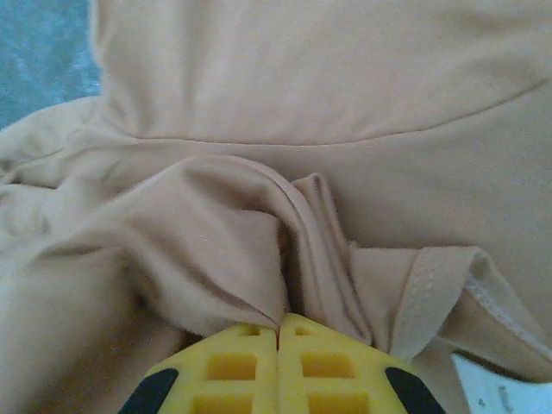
Of the two, the spot at column 29, row 306 and the spot at column 273, row 356, the one nearest the camera is the spot at column 273, row 356.
The scene depth at the spot at column 375, row 16 is 4.0 inches.
The scene depth at the spot at column 293, row 135 is 4.8 inches.
